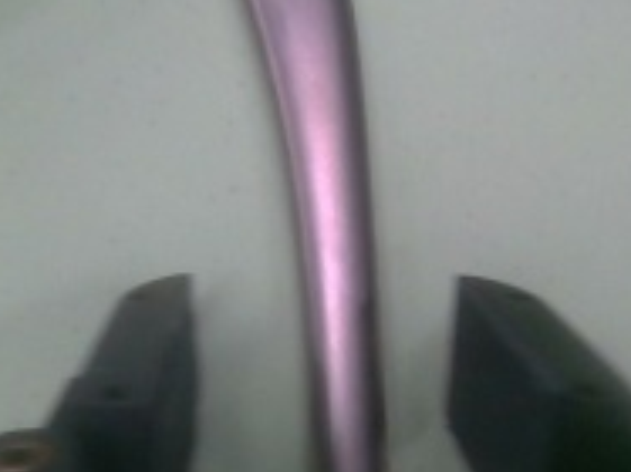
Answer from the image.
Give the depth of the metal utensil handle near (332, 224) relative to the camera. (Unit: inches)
~4.8 in.
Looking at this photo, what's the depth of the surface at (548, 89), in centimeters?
~13.8 cm.
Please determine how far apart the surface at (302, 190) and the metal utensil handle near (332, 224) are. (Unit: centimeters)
~0.8 cm.
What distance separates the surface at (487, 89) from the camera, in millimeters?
~136 mm.
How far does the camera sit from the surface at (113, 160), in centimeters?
~11.9 cm.
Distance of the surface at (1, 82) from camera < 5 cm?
No.
